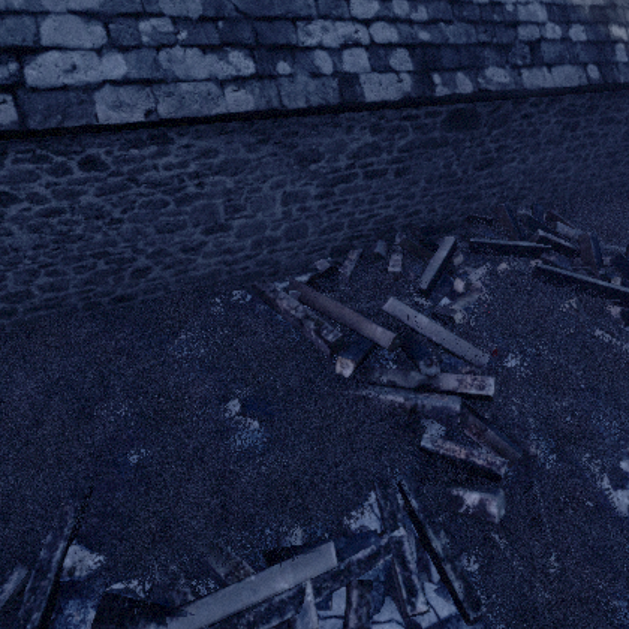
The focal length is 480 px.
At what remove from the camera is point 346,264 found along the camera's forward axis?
6956mm

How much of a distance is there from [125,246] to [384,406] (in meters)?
3.41

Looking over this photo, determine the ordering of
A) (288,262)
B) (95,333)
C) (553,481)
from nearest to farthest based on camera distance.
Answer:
(553,481)
(95,333)
(288,262)

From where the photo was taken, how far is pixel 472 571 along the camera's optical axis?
475 centimetres

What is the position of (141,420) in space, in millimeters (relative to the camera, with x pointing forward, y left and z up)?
(5586, 1785, -1071)

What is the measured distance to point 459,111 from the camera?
5.94 m

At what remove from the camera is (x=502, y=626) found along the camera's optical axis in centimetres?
448

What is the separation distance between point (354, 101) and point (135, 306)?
367 cm

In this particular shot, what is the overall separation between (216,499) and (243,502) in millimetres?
271

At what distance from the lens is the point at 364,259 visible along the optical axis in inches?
282

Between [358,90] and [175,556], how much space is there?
483 centimetres

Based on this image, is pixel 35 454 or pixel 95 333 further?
pixel 95 333

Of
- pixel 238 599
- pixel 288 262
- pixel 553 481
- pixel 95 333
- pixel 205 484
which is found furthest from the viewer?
pixel 288 262

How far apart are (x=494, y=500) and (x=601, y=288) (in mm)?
4041

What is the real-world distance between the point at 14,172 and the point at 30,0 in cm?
148

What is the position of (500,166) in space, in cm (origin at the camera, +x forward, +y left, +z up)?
(709, -299, 236)

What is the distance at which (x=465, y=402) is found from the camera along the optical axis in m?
5.68

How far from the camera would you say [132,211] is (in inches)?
210

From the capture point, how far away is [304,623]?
4.40 m

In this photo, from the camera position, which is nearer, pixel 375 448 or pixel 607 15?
pixel 375 448

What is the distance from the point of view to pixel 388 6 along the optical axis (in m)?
5.16

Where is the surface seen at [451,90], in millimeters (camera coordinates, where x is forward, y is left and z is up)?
(5434, -1690, 2763)
